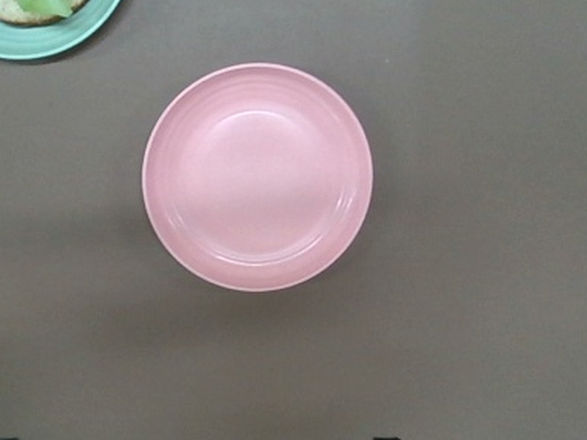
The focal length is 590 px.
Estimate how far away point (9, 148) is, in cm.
52.2
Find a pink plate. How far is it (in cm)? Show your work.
Position in the image: (256, 167)
Endpoints: (142, 177), (370, 177)
Apparent size = 370 − 142 = 228 px
True size ≈ 19.6 cm
Distance = focal length × true size / apparent size = 590 × 19.6 / 228 = 50.7 cm
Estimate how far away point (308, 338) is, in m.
0.569
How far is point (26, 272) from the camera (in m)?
0.548
